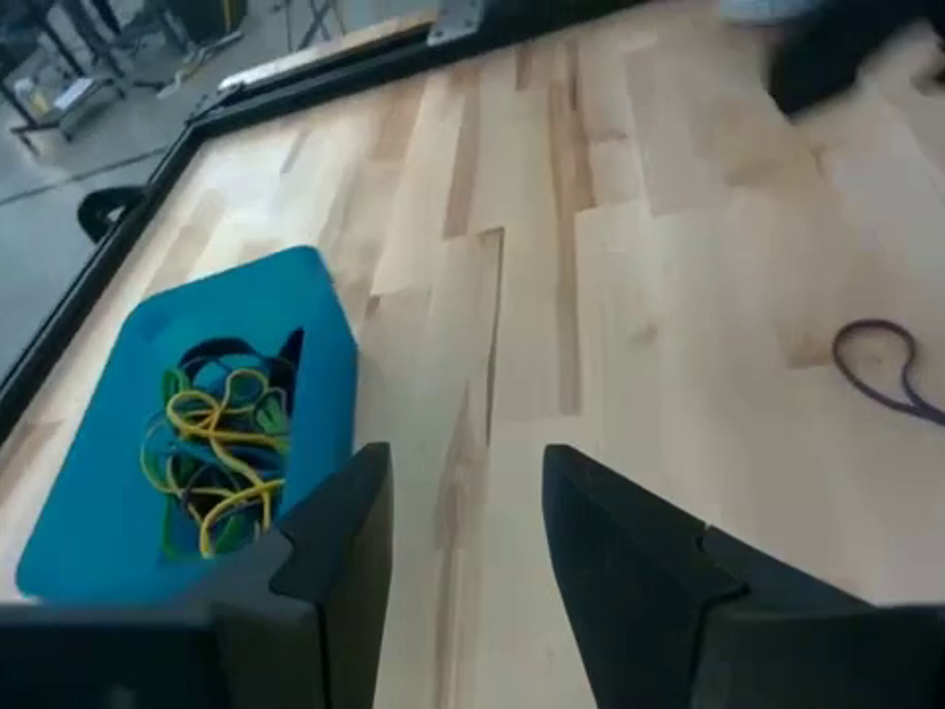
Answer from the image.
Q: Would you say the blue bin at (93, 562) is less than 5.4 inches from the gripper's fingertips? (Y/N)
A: N
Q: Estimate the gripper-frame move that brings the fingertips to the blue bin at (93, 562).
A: 6.2 inches left, then 5.2 inches down, then 5.7 inches forward
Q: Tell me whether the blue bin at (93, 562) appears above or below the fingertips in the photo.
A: below
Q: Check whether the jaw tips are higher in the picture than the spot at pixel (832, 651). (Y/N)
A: Y
